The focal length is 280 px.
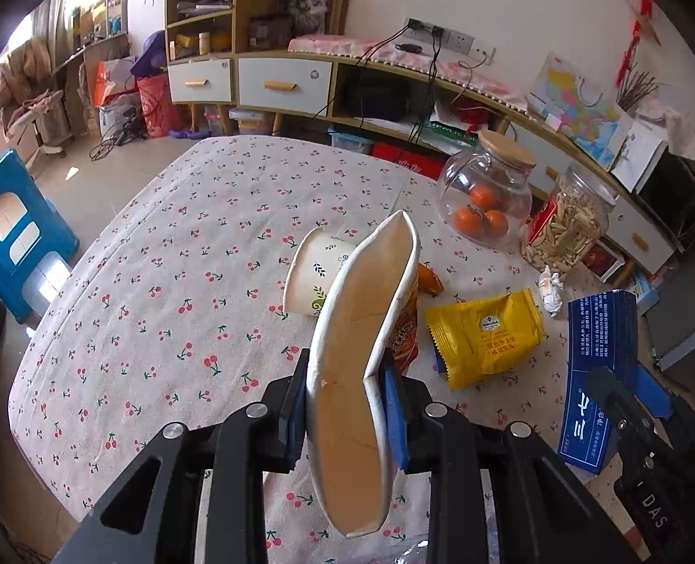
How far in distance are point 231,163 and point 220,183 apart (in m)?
0.05

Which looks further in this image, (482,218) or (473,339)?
(482,218)

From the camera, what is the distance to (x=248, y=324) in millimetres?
233

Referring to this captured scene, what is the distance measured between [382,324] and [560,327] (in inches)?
12.37

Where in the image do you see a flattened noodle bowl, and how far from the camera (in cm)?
[362, 352], 10.3 cm

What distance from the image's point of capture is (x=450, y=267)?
30.8 cm

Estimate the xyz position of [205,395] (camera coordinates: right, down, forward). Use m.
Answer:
(-0.114, 0.090, 0.190)

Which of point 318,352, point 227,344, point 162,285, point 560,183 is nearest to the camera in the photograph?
point 318,352

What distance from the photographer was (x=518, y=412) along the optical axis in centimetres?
21.4

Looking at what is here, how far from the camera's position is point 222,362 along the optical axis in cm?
20.9

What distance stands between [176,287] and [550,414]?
0.41 metres

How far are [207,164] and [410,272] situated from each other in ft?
1.33

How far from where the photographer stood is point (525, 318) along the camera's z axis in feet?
0.79

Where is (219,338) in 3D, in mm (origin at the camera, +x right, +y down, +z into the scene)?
(-110, 48, 221)

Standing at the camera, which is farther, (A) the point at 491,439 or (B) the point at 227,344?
(B) the point at 227,344

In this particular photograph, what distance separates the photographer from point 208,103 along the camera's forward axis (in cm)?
87.4

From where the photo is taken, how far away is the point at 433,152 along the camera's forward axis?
83.4 centimetres

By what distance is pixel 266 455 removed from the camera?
0.06 meters
